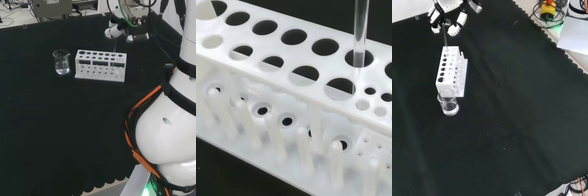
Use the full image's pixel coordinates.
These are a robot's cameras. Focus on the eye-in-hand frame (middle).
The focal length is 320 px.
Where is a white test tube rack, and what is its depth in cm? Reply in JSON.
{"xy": [308, 95], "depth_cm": 21.7}
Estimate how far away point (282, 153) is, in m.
0.268
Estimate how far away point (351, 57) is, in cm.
24.6
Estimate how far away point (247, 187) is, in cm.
27.0
